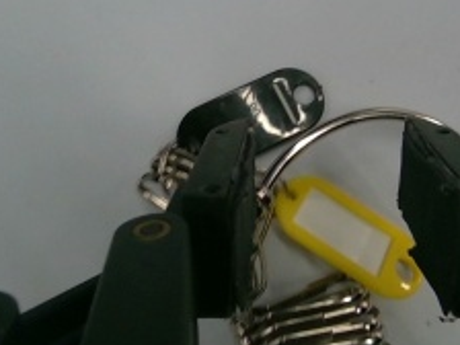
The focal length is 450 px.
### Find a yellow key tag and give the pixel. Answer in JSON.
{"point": [350, 233]}

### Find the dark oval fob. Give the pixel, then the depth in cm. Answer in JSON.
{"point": [261, 111], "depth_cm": 14}

